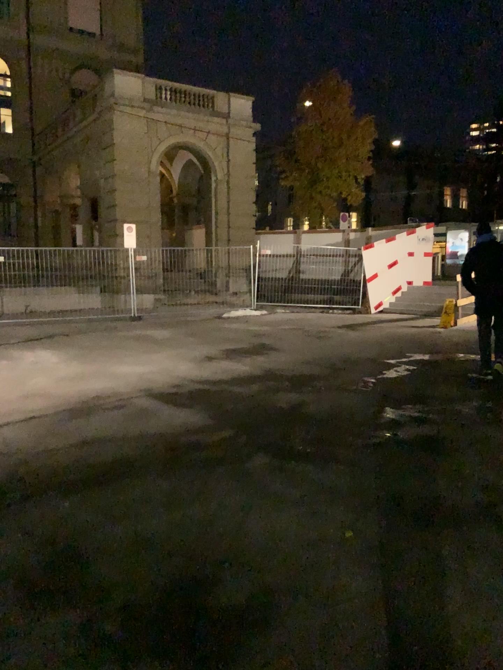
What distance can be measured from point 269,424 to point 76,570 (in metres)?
2.44

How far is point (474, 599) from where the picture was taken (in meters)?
2.31

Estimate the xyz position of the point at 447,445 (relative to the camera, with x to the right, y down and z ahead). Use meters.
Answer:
(1.47, 0.87, 4.15)

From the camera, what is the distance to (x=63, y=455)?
4184 millimetres

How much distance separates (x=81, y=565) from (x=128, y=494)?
815 mm

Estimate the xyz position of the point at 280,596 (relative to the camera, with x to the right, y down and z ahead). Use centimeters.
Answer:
(13, 114, 237)

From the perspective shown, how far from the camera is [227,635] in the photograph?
215 cm

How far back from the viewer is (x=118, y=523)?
306 centimetres

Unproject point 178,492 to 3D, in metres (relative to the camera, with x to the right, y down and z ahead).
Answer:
(-0.45, 1.02, 3.47)

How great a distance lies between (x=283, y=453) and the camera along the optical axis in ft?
13.5

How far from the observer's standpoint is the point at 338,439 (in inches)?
172

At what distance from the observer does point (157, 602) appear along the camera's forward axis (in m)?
2.35

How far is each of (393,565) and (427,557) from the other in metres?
0.19

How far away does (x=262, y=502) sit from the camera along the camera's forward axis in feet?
10.8

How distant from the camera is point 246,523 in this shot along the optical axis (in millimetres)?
3020
